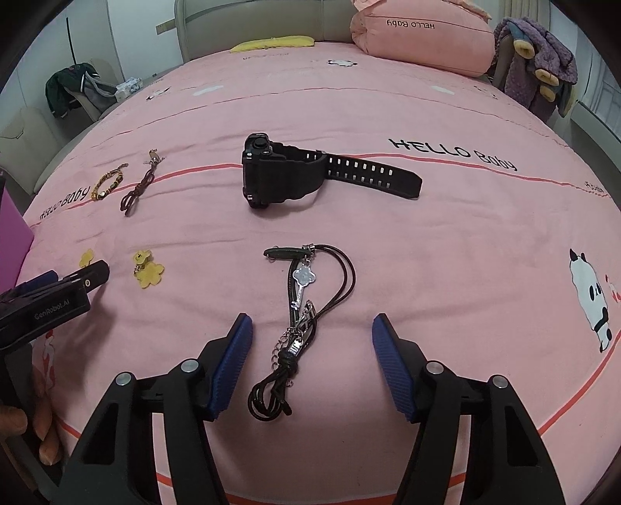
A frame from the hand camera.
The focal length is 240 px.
Query: Does the camera see the surface at (420, 323) from a shorter distance than the surface at (405, 340)? Return a boolean.
Result: false
Query: What's the camera depth reading for the surface at (501, 256) in millimeters? Tell me briefly.
Result: Its depth is about 136 mm.
Query: Of the surface at (167, 90) and the surface at (250, 261), which is a longer way from the camera? Tell me briefly.
Result: I'd go with the surface at (167, 90).
Query: How far does the surface at (302, 332) lie from the point of view of this shot in millimeters? Tell me briefly.
Result: Estimated at 109 mm.
